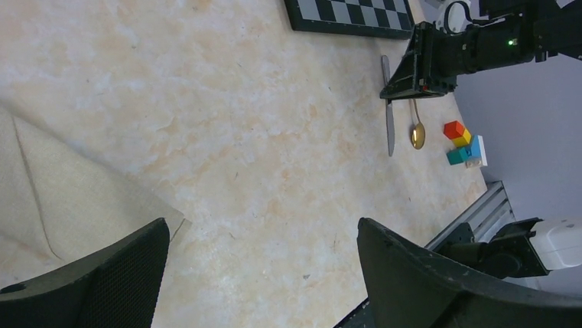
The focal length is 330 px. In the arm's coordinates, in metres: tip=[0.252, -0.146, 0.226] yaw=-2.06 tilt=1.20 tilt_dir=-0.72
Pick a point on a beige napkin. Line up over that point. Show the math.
Beige napkin: pixel (15, 183)
Spot straight below the gripper: (151, 251)
Offset right in the picture ≈ -0.115 m
Offset up in the picture ≈ 0.044 m
Picture right, in the arm's axes = (cos(yaw), sin(yaw)) = (cos(-2.06), sin(-2.06)) = (-0.470, -0.883)
Picture up, in the arm's axes = (-sin(yaw), cos(yaw)) = (0.883, -0.470)
Move = offset right × picture right + offset up × picture up = -0.115 × (-0.470, -0.883) + 0.044 × (0.883, -0.470) = (0.093, 0.081) m
Target = tip + move = (0.252, -0.146) + (0.093, 0.081) = (0.345, -0.065) m
Distance to move = √(0.093² + 0.081²) = 0.123 m
Already lined up (within 0.02 m)? 0.123 ≥ 0.02, so no
